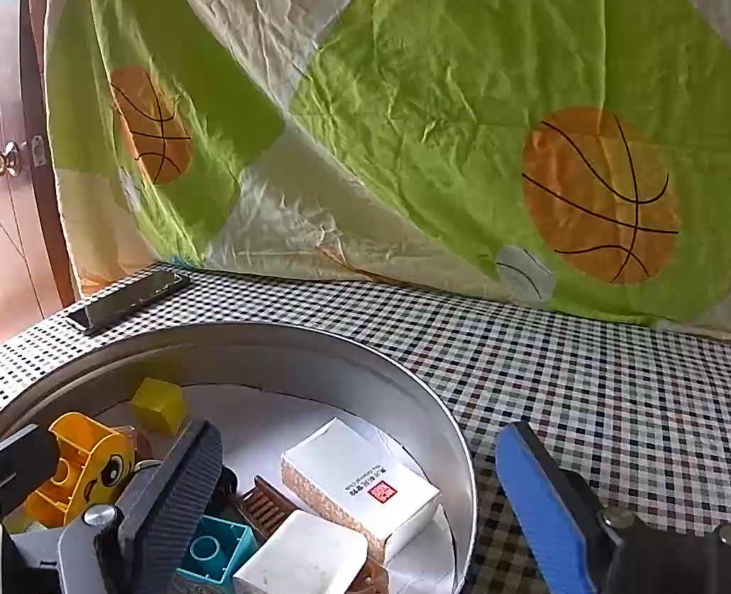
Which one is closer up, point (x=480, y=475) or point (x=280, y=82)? Of the two, point (x=480, y=475) and point (x=280, y=82), the one nearest the camera is point (x=480, y=475).
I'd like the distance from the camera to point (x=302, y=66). Point (x=302, y=66) has a depth from the camera of 38.6 cm.
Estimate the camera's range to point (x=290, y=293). The distance from the camera to point (x=290, y=293) is 48.7 cm.
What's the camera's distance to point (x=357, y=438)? Point (x=357, y=438) is at a depth of 22.8 cm.
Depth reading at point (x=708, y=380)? The distance from the camera to point (x=708, y=380) comes out to 29.5 cm.
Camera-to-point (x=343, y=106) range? The estimated depth of point (x=343, y=106) from the camera is 39.4 cm.
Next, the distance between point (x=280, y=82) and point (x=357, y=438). The 3D distance between point (x=280, y=82) and point (x=357, y=438) comes to 36.0 cm.
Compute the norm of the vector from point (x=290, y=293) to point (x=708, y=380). Point (x=708, y=380) lies at a distance from point (x=290, y=293) of about 44.2 cm.
